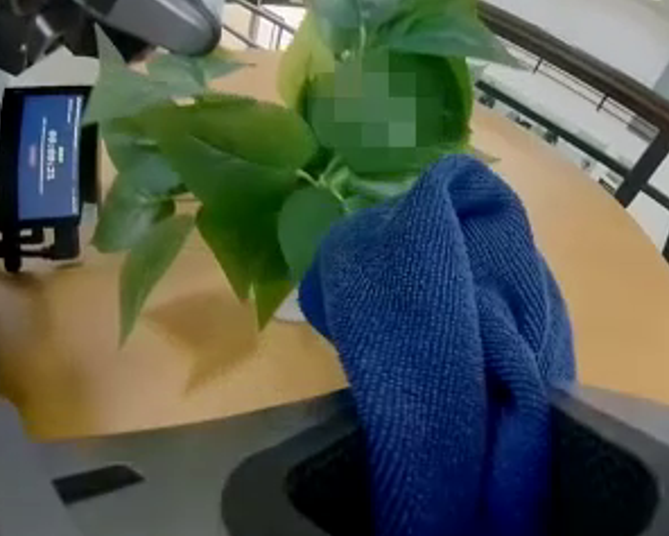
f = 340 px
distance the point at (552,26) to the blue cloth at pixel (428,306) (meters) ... 6.51
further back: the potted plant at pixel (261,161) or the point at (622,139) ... point at (622,139)
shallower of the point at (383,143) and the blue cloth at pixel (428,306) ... blue cloth at pixel (428,306)
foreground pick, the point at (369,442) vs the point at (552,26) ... point at (369,442)
